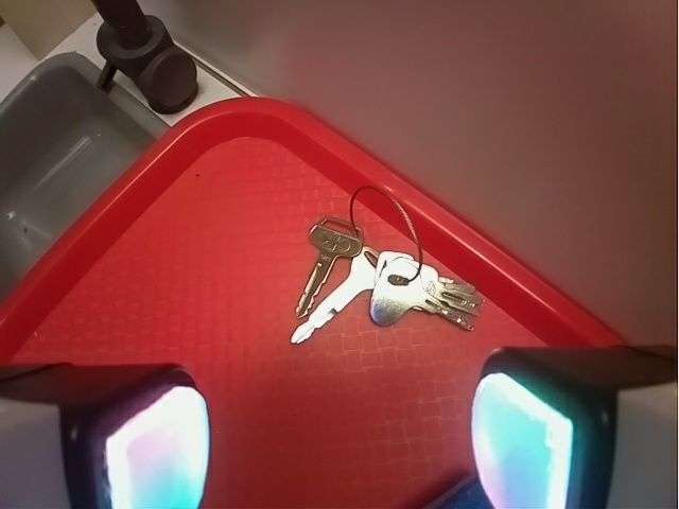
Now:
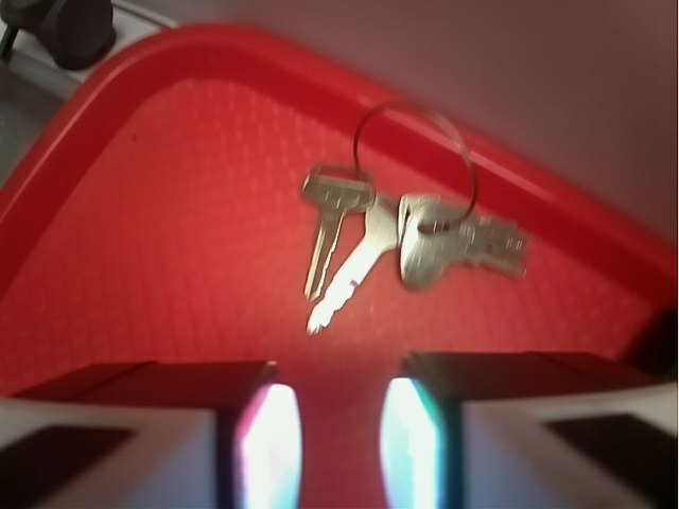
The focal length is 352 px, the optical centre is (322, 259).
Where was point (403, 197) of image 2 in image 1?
[383, 252]
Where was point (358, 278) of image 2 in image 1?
[337, 307]
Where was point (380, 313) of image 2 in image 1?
[349, 337]
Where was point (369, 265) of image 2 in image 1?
[348, 299]
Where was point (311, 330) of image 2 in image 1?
[294, 340]
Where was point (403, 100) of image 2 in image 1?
[397, 177]
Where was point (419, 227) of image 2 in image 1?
[390, 277]
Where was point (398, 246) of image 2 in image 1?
[372, 288]
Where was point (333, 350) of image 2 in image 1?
[308, 358]
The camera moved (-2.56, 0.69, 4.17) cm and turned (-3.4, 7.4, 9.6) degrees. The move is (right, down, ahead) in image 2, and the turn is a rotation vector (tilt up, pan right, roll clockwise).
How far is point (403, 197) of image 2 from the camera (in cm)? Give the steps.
Same point in image 1: (383, 252)
Lens distortion: small
Corrected for the turn = (383, 252) rotated by (3.4, -7.4, -9.6) degrees = (334, 225)
Disparity in x = 334 - 403 = -69 px
Pixels from centre = 334 - 322 = 12 px
Depth = (focal length · move right - pixels from centre · move ahead) / disparity = (352 · (-2.56) - 12 · 4.17) / (-69) = (-901.12 - 50.04) / (-69) = -951.16 / (-69) = 13.8 cm
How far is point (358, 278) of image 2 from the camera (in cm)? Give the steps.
Same point in image 1: (337, 307)
Lens distortion: small
Corrected for the turn = (337, 307) rotated by (3.4, -7.4, -9.6) degrees = (298, 287)
Disparity in x = 298 - 358 = -60 px
Pixels from centre = 298 - 322 = -24 px
Depth = (focal length · move right - pixels from centre · move ahead) / disparity = (352 · (-2.56) - (-24) · 4.17) / (-60) = (-901.12 - (-100.08)) / (-60) = -801.04 / (-60) = 13.4 cm
